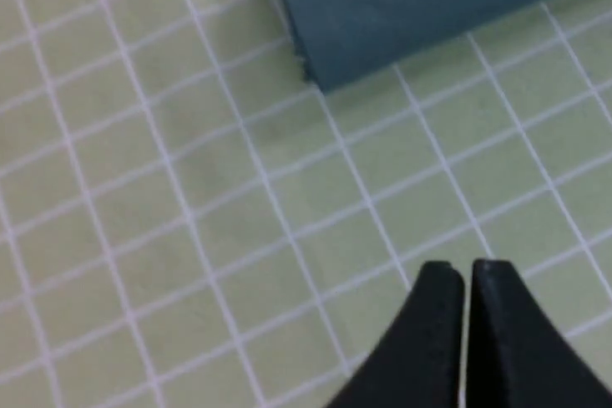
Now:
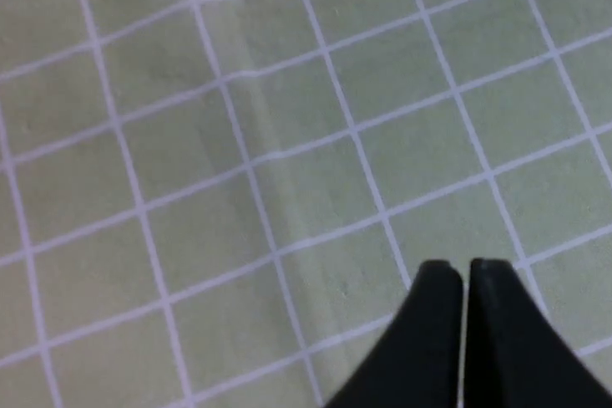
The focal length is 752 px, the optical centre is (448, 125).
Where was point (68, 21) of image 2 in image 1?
[165, 194]
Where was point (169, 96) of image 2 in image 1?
[252, 248]
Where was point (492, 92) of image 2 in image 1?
[503, 218]
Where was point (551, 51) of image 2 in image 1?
[547, 179]
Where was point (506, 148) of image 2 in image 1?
[519, 263]
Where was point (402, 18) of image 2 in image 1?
[426, 164]
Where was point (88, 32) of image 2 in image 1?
[182, 202]
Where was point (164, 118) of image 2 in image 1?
[251, 266]
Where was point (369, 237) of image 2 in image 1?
hidden
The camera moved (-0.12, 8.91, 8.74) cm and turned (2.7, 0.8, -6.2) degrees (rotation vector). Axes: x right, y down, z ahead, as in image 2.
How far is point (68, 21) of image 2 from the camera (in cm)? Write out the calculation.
In image 1: (165, 194)
Lens distortion: small
Without the rotation = (165, 194) rotated by (-2.7, -0.8, 6.2) degrees = (144, 198)
Disparity in y = 198 - 21 = 177 px
Pixels from centre = 198 - 125 = 73 px
Depth = (focal length * move down - pixels from centre * move ahead) / disparity = (752 * 8.91 - 73 * 8.74) / 177 = (6700.32 - 638.02) / 177 = 6062.3 / 177 = 34.3 cm
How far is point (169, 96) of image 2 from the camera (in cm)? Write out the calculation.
In image 1: (252, 248)
Lens distortion: small
Without the rotation = (252, 248) rotated by (-2.7, -0.8, 6.2) degrees = (225, 262)
Disparity in y = 262 - 96 = 166 px
Pixels from centre = 262 - 125 = 137 px
Depth = (focal length * move down - pixels from centre * move ahead) / disparity = (752 * 8.91 - 137 * 8.74) / 166 = (6700.32 - 1197.38) / 166 = 5502.94 / 166 = 33.2 cm
